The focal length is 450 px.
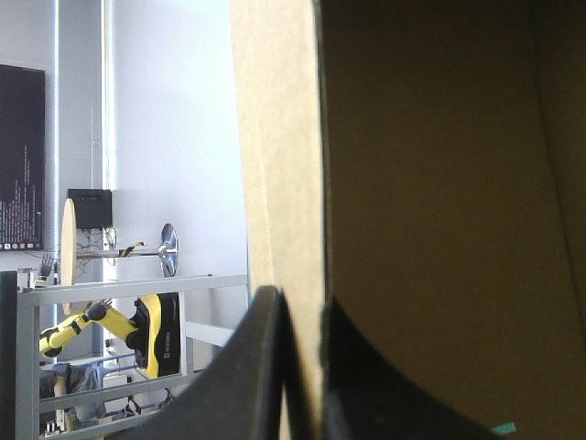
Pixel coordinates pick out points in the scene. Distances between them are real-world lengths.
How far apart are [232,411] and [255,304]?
3.9cm

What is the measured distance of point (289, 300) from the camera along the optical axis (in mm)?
95

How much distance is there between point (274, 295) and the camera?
10.6 cm

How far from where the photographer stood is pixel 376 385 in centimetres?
7.1

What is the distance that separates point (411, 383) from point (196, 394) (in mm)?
34

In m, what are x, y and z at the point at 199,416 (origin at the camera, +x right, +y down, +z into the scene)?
(-0.013, 0.031, 0.064)

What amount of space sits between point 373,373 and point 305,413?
0.018m

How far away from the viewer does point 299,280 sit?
8.8 centimetres

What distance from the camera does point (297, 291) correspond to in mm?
91

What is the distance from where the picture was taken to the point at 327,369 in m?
0.076

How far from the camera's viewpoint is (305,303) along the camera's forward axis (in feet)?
0.281

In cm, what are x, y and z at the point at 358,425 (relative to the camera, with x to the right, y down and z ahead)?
(0.9, 3.0, 6.0)

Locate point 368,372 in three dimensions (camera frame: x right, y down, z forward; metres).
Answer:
(0.013, 0.029, 0.076)

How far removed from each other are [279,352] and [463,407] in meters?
0.133

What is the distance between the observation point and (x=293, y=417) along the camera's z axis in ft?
0.304

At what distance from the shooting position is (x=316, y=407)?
0.257 feet
